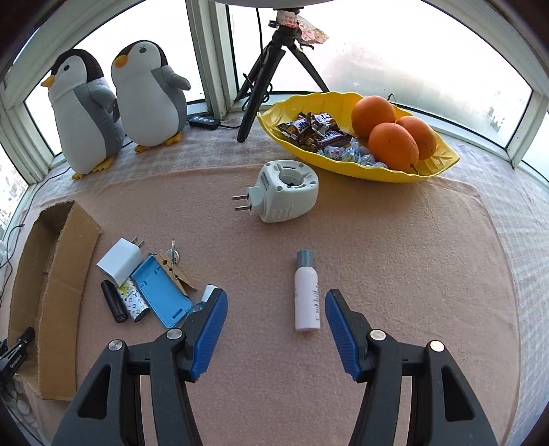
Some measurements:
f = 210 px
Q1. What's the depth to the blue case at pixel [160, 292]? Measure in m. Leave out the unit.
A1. 0.183

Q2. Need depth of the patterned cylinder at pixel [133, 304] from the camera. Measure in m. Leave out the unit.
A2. 0.170

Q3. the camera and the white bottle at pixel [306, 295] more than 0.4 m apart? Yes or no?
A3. No

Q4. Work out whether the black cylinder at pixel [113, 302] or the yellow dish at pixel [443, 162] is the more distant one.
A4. yellow dish

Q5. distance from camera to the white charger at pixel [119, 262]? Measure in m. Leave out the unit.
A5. 0.173

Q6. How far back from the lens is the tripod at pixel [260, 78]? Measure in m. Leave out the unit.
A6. 0.233

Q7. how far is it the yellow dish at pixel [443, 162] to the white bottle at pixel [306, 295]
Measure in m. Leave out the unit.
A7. 0.290

